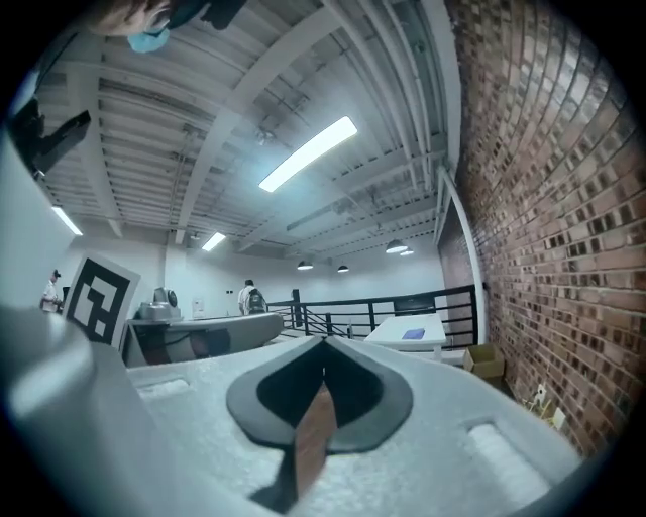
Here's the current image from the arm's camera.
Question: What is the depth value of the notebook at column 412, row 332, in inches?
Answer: 41

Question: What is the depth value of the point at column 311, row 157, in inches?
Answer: 49

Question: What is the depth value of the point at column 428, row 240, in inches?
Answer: 230

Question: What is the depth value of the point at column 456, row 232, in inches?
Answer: 91

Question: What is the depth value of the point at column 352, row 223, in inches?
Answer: 168

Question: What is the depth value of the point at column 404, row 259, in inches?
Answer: 250

